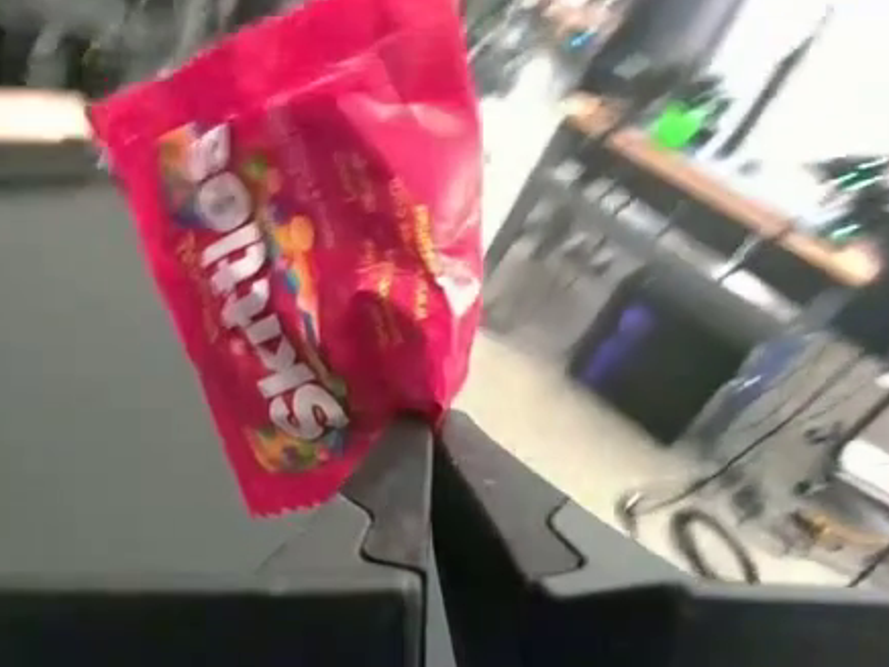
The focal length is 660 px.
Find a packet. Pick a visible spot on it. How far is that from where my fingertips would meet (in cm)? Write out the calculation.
Where the fingertips would meet: at (439, 434), depth ≈ 10.9 cm
Packet: at (294, 154), depth ≈ 11.0 cm
Forward = object depth - fingertip depth = 11.0 - 10.9 = 0.1 cm
Right of the fingertips ≈ -2.4 cm
Down from the fingertips ≈ -4.6 cm
Straight-line distance = sqrt(forward^2 + right^2 + down^2) = sqrt(0.1^2 + (-2.4)^2 + (-4.6)^2) = 5.2 cm
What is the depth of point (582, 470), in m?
2.099
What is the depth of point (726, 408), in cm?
239.1
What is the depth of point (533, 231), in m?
2.964
